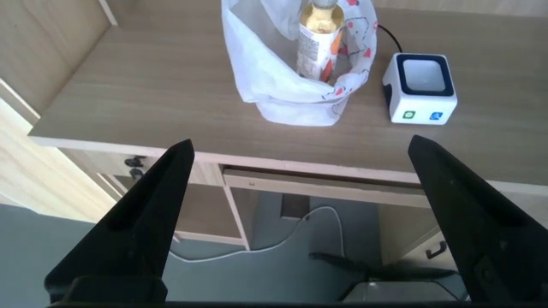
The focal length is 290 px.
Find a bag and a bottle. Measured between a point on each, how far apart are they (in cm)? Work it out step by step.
Bag: pixel (297, 101), depth ≈ 42.3 cm
Bottle: pixel (322, 17), depth ≈ 42.0 cm
Offset in the image plane ≈ 13.1 cm
Depth offset = 42.3 - 42.0 = 0.3 cm
Straight-line distance = √(offset in the image plane² + depth offset²) = √(13.1² + 0.3²) = 13.1 cm
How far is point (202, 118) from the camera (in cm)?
50.0
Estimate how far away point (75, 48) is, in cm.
58.2
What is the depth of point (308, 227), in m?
1.12
